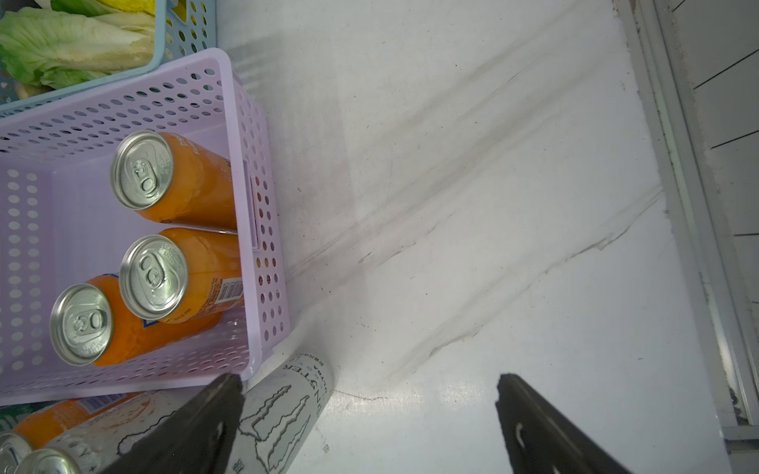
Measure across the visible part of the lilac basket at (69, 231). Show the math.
Physical span: about 25.3 cm
Opposite edges: (116, 82), (147, 389)
Span in the image = sqrt((147 - 116)^2 + (389 - 82)^2) = 309 px
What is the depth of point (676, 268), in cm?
22.7
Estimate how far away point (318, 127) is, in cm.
29.0
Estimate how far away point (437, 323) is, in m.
0.26
